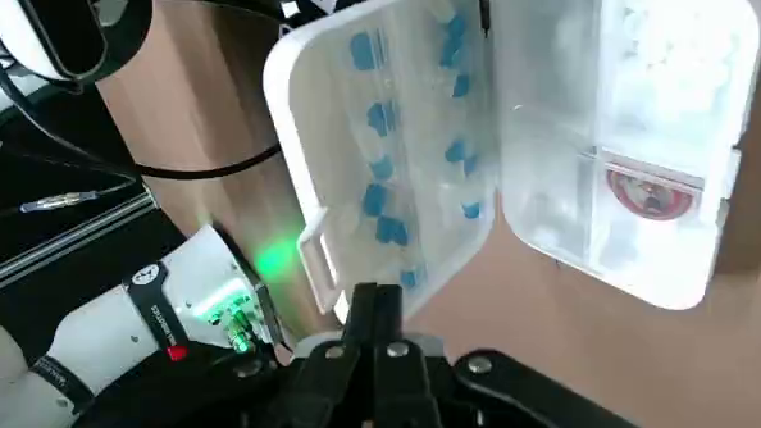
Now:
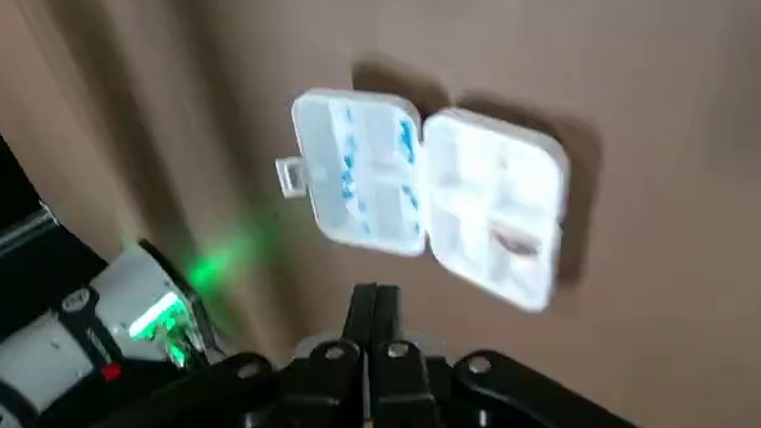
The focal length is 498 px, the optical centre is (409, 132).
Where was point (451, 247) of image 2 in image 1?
[536, 213]
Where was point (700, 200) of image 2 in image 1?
out of view
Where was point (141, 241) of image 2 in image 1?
[214, 223]
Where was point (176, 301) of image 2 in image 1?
[241, 287]
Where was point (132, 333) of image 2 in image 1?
[197, 315]
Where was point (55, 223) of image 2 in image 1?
[155, 206]
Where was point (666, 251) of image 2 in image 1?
out of view
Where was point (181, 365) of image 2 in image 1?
[243, 354]
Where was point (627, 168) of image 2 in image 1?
out of view
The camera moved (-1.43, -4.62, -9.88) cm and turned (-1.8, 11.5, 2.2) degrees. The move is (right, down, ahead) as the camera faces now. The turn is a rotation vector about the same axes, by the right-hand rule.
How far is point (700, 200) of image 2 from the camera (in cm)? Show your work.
In image 1: out of view, so can't triangulate
Depth by eye ≈ 20.8 cm
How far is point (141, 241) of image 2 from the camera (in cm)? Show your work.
In image 1: (214, 223)
Lens distortion: small
With the camera's turn undone = (214, 223) rotated by (1.8, -11.5, -2.2) degrees = (93, 226)
Disparity in x = 93 - 141 = -48 px
Pixels from centre = 93 - 409 = -316 px
Depth = (focal length × move right - pixels from centre × move ahead) / disparity = (498 × (-1.43) - (-316) × (-9.88)) / (-48) = (-712.14 - 3122.08) / (-48) = -3834.22 / (-48) = 79.9 cm
